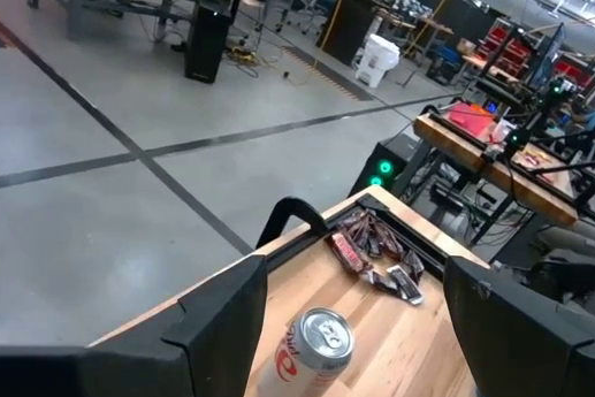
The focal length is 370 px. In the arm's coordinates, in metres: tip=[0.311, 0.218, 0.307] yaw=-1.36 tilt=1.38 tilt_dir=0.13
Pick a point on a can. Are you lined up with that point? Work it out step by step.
Can: pixel (312, 357)
Where the gripper would land, going straight down: below the image
Gap right in the image ≈ 0.057 m
Gap up in the image ≈ 0.126 m
Image right, in the arm's axes = (cos(yaw), sin(yaw)) = (cos(-1.36), sin(-1.36)) = (0.209, -0.978)
Image up, in the arm's axes = (-sin(yaw), cos(yaw)) = (0.978, 0.209)
Move = gap right · image right + gap up · image up = 0.057 · (0.209, -0.978) + 0.126 · (0.978, 0.209) = (0.135, -0.029) m
Target = tip + move = (0.311, 0.218) + (0.135, -0.029) = (0.446, 0.189) m
Length of the move = √(0.135² + (-0.029)²) = 0.138 m
Lined up (within 0.02 m)? 0.138 ≥ 0.02, so no
